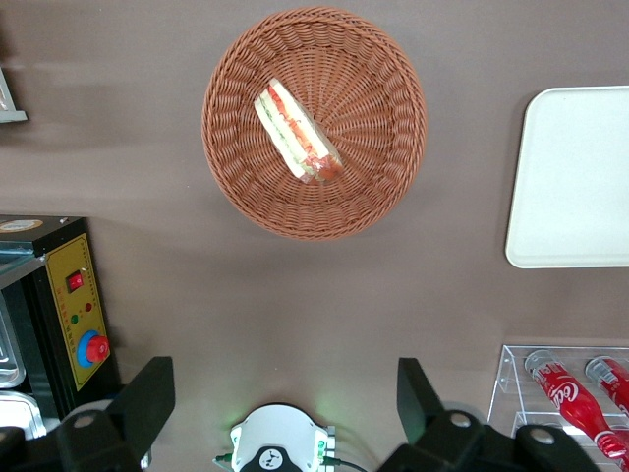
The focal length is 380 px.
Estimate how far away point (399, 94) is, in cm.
49.6
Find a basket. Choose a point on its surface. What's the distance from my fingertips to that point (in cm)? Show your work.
Where the fingertips would meet: at (288, 363), depth ≈ 16.3 cm
Basket: at (341, 68), depth ≈ 50.6 cm
Forward = object depth - fingertip depth = 50.6 - 16.3 = 34.3 cm
Right of the fingertips ≈ 4.5 cm
Down from the fingertips ≈ -28.3 cm
Distance = √(forward² + right² + down²) = √(34.3² + 4.5² + (-28.3)²) = 44.7 cm
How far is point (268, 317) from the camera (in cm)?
65.9
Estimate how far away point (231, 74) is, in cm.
48.4
